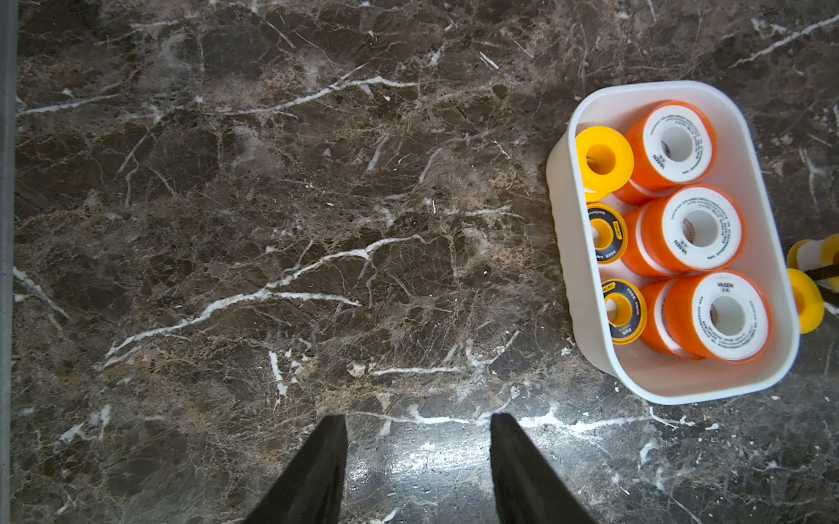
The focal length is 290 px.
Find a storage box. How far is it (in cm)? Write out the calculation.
Pixel: (681, 390)
Endpoints: (653, 82), (712, 399)
Apparent size = √((712 − 653)² + (399 − 82)²) = 322 px
Actual size ≈ 24.7 cm
Depth = focal length × actual size ÷ apparent size = 290 × 24.7 ÷ 322 = 22.2 cm
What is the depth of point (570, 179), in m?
0.251
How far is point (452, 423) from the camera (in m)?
0.273
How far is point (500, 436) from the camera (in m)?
0.086
